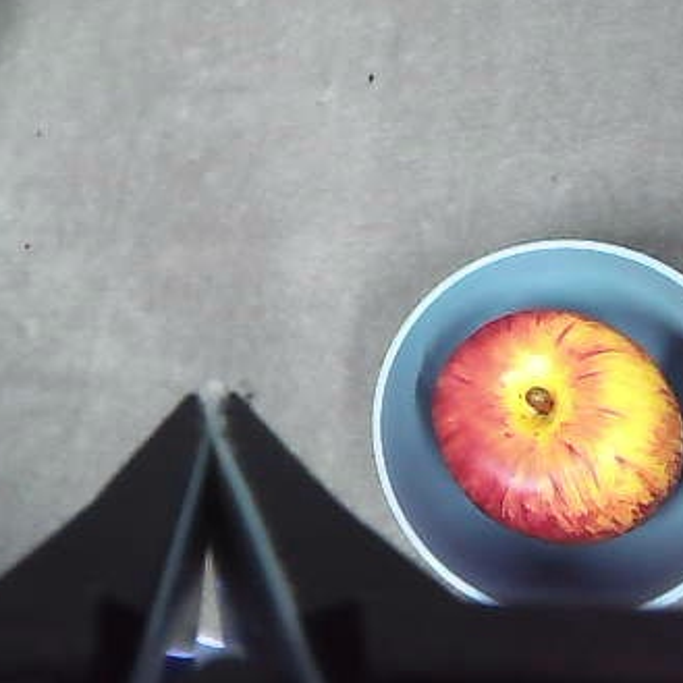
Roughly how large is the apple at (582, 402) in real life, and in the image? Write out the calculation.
True size ≈ 6.9 cm
Opposite edges: (479, 505), (638, 347)
Size in the image = √((638 − 479)² + (505 − 347)²) = 224 px
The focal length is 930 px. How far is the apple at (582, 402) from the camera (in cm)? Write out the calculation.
Depth = focal length × true size ÷ size in the image = 930 × 6.9 ÷ 224 = 28.6 cm
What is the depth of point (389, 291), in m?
0.404
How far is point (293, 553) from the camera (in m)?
0.086
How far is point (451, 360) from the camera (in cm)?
31.7
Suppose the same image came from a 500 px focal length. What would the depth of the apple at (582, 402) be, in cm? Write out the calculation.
Depth = focal length × true size ÷ size in the image = 500 × 6.9 ÷ 224 = 15.4 cm
